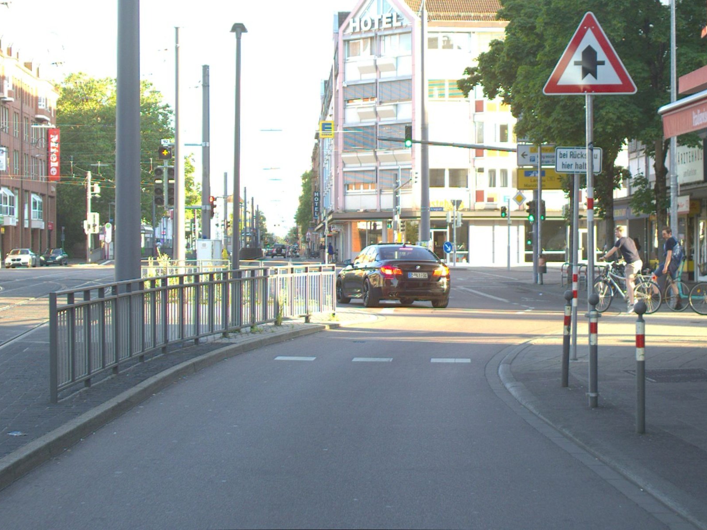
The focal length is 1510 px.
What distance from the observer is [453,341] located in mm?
23078

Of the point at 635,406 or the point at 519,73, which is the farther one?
the point at 519,73

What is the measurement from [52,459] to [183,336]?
8635 mm

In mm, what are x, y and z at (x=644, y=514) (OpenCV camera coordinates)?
(1666, 1420, 8692)

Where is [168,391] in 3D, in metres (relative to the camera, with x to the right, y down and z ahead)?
(-1.84, 1.24, 15.02)

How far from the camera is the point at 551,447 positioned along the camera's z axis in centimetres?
1139

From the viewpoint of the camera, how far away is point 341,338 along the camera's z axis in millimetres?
23244

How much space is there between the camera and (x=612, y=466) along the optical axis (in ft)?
34.6

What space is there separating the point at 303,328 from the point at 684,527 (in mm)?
15443

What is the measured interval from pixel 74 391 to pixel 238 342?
7658 mm

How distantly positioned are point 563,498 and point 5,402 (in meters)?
6.20

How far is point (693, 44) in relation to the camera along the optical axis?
41.4 metres

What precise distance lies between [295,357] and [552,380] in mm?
4338

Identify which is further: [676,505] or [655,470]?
[655,470]

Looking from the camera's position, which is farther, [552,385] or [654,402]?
[552,385]

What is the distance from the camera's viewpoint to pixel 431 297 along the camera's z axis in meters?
33.9

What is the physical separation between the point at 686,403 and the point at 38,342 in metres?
10.2

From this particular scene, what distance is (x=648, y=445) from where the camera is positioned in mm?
11295

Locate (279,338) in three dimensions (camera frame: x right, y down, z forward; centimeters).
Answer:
(-107, 105, 2188)

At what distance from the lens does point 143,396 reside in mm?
13902

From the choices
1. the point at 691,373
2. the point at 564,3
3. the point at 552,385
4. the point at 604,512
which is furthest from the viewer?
the point at 564,3

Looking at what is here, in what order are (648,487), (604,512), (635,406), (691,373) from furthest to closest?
1. (691,373)
2. (635,406)
3. (648,487)
4. (604,512)

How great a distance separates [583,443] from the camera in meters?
11.8
